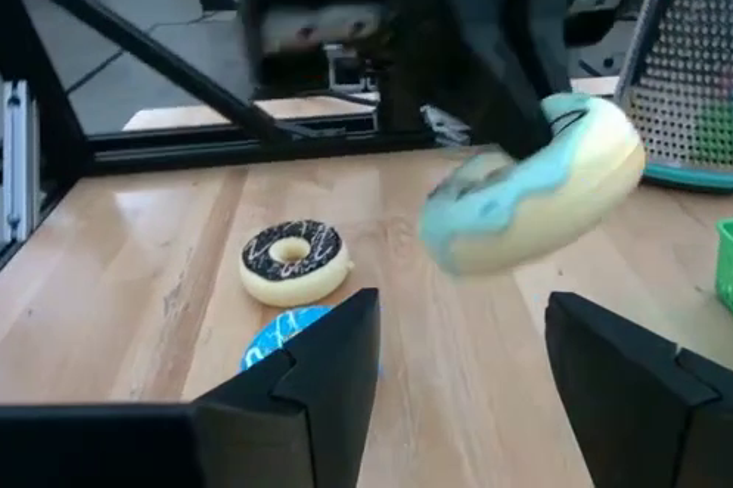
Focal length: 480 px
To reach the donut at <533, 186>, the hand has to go right.
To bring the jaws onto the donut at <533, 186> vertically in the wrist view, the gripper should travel 0.5 inches up.
